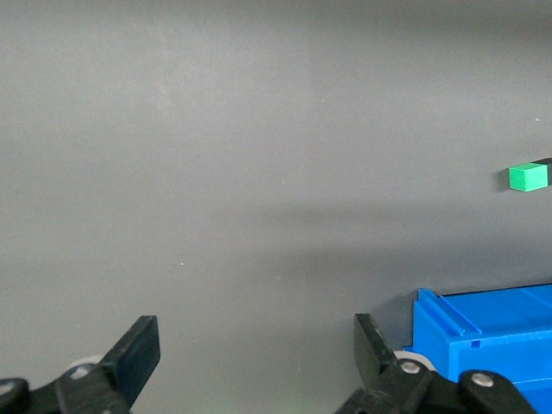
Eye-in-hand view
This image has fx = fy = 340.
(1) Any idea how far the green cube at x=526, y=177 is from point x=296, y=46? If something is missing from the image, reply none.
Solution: 404 millimeters
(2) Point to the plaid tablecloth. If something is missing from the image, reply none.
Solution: none
